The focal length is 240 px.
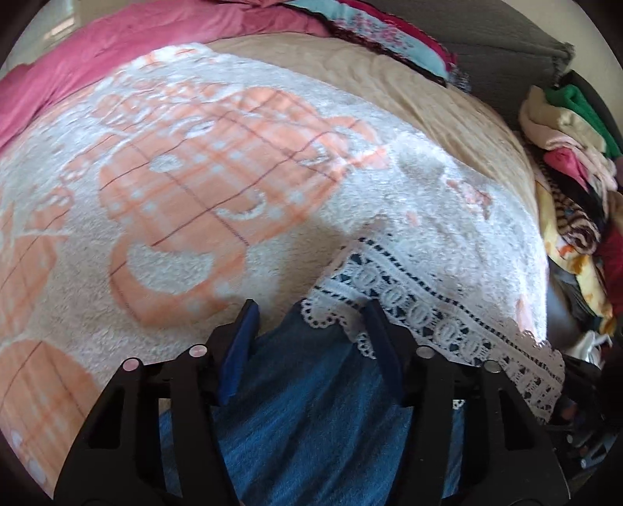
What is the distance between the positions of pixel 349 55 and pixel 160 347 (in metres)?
0.649

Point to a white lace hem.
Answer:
[432, 311]

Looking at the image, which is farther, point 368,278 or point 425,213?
point 425,213

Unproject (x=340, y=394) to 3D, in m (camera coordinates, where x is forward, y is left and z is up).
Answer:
(0.090, -0.013, -0.064)

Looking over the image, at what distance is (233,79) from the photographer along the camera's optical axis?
9.39 inches

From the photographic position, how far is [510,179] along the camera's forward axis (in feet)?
0.846

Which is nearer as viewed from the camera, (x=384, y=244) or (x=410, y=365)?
(x=410, y=365)

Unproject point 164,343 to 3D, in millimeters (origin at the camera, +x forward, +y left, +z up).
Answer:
(94, 72, -47)

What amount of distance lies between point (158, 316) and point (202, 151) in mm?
125

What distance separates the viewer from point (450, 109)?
375 millimetres

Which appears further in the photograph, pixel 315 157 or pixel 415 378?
pixel 315 157

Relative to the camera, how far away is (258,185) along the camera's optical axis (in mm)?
153

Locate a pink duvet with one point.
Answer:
(117, 58)

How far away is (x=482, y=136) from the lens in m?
0.339

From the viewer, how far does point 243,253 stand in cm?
12.8

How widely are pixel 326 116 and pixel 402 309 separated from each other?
0.623ft

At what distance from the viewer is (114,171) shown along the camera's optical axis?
13.6 cm

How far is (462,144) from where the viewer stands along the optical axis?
277mm

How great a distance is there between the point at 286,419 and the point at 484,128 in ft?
1.961
